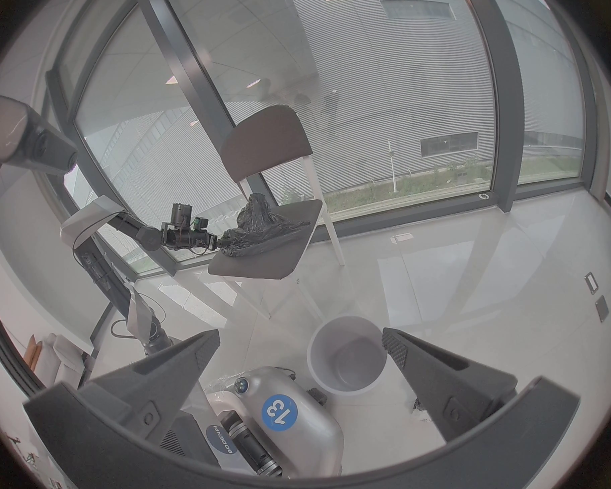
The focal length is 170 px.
**Judging by depth only, is the surface at (228, 327) nearer to the viewer than the surface at (345, 369)?**
no

**What depth would a depth sensor at the camera report for the surface at (448, 204), in centimetres?**
82.8

**What distance separates the surface at (283, 253) from the camera, in centimetres?**
46.9

**At what distance from the camera does the surface at (164, 309) appear, in centimetres?**
123.7

**What's the distance from my viewpoint to the surface at (201, 112), in centimetres?**
57.9

**Find the depth of the surface at (401, 219). In centimetres, please.**
93.3

**Please determine how far apart the surface at (228, 327) and the surface at (345, 369) are. In centimetres, please.**
66.9

